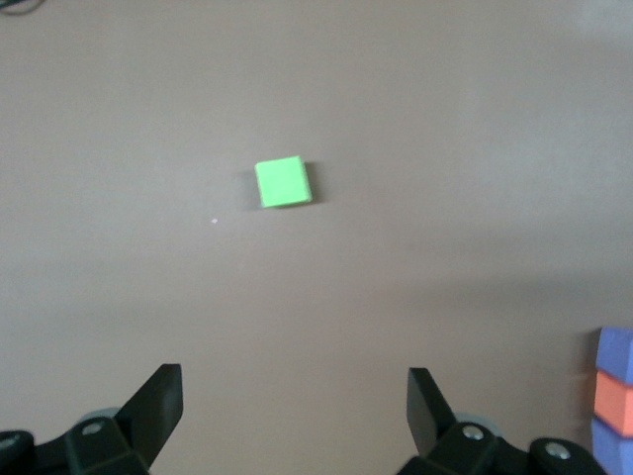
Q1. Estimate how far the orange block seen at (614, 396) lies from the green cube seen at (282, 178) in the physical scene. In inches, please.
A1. 21.3 in

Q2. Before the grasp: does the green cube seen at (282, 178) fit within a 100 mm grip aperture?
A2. yes

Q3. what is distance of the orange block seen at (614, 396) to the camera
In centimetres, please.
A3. 52.2 cm

